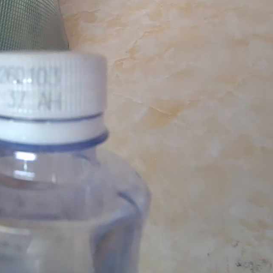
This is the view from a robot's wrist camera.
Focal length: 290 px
What is the depth value of the spot at pixel [144, 271]?
A. 17 cm
B. 30 cm
Answer: B.
how far away is the spot at pixel [241, 1] from the camera in this shot
A. 27 cm
B. 44 cm
Answer: B.
I'm wondering how far the spot at pixel [128, 131] is from the spot at pixel [115, 4].
A. 21 cm
B. 41 cm
C. 78 cm
D. 150 cm
Answer: A.
distance from camera to the spot at pixel [223, 263]?
A. 18 cm
B. 52 cm
C. 11 cm
D. 31 cm
Answer: D.
When you look at this photo, can you tell me which of the two, the spot at pixel [134, 137] or the spot at pixel [115, 4], is positioned farther away from the camera that took it?
A. the spot at pixel [115, 4]
B. the spot at pixel [134, 137]
Answer: A.
the depth at the spot at pixel [128, 131]?
A. 36 cm
B. 17 cm
Answer: A.
Find the distance between the spot at pixel [153, 168] and the camera.
A. 10 cm
B. 19 cm
C. 62 cm
D. 34 cm
Answer: D.
Estimate the real-world distance between the spot at pixel [241, 1] and the spot at pixel [144, 271].
A. 21 cm
B. 35 cm
C. 8 cm
D. 13 cm
Answer: B.
